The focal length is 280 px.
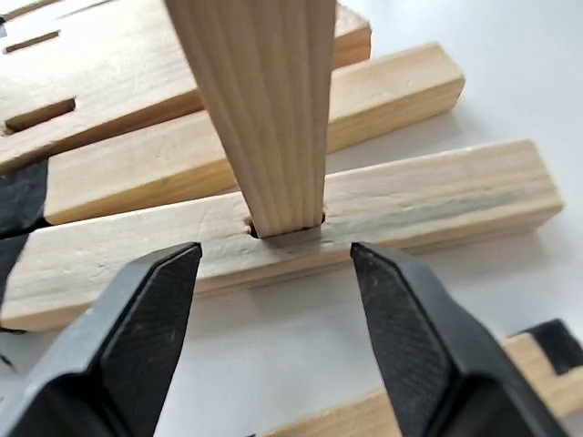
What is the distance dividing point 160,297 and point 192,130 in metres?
0.094

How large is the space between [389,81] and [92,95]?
0.522 ft

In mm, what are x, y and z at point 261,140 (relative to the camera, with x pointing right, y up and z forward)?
(-6, 23, 69)

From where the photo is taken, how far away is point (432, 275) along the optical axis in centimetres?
6.8

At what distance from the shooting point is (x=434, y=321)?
5.6cm

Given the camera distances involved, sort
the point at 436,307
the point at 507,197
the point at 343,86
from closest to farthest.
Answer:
the point at 436,307
the point at 507,197
the point at 343,86

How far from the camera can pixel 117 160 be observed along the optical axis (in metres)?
0.130

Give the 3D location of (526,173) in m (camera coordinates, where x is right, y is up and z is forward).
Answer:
(0.101, 0.025, 0.115)

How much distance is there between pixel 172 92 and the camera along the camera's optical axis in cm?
14.6

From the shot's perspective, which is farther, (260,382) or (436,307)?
(260,382)

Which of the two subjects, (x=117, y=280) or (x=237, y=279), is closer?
(x=117, y=280)

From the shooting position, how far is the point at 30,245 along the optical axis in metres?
0.113

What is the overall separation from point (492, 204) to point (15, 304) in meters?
0.188

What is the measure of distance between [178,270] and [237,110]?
47 millimetres

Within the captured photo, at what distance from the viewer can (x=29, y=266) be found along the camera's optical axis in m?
0.109

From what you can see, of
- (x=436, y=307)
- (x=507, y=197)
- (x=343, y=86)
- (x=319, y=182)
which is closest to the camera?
(x=436, y=307)

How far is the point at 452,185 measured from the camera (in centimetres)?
11.5

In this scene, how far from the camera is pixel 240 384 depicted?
10.2 cm

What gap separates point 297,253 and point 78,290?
0.273ft

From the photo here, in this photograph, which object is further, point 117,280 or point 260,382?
point 260,382

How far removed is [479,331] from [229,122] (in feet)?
0.227

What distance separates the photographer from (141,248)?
0.111 metres

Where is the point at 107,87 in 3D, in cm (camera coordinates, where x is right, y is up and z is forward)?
(-9.8, 8.1, 15.2)
